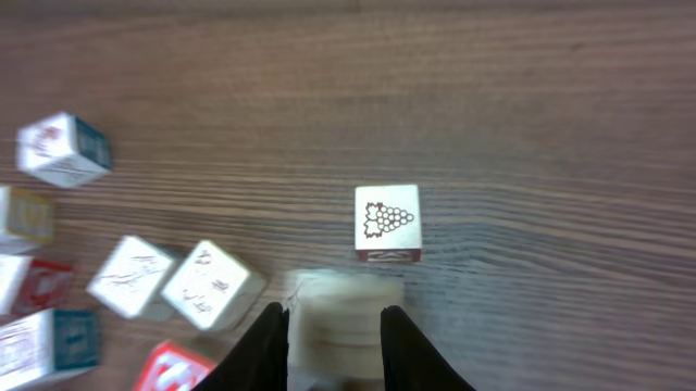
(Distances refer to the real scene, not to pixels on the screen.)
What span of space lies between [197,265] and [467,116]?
168 millimetres

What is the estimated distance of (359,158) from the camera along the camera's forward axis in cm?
20.8

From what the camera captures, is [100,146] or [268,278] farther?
[100,146]

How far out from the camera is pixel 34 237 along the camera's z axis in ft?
0.68

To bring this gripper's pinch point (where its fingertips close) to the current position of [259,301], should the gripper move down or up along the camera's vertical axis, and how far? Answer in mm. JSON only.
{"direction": "down", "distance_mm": 21}

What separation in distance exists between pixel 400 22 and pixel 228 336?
22.5 centimetres

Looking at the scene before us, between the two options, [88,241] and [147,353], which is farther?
[88,241]

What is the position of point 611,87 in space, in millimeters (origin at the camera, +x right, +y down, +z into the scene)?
(155, -62, 203)

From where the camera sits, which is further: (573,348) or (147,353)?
(147,353)

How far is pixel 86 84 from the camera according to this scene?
0.864ft

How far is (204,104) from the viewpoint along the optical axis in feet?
0.79

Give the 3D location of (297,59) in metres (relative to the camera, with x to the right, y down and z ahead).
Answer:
(-0.033, -0.093, 0.243)

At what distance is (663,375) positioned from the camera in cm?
15.0

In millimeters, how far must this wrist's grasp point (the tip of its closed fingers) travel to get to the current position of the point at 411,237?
70

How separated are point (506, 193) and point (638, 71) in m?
0.11

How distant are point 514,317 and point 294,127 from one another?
16.1 cm

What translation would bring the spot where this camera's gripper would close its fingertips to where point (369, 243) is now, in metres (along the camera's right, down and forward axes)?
(0.011, -0.013, 0.063)

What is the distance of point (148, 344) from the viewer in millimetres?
184

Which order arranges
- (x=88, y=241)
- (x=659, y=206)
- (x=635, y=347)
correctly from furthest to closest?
(x=88, y=241) → (x=659, y=206) → (x=635, y=347)

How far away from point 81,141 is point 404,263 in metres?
0.20

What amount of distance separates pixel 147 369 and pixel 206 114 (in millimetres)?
155

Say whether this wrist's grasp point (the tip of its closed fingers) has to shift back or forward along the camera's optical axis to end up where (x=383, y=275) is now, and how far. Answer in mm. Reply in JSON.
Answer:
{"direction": "forward", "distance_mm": 86}

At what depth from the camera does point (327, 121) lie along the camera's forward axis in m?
0.22

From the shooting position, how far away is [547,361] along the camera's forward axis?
0.16 metres

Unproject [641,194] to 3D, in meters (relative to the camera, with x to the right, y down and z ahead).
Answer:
(0.151, 0.000, 0.178)

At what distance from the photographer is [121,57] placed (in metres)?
0.27

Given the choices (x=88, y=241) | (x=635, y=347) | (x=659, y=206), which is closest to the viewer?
(x=635, y=347)
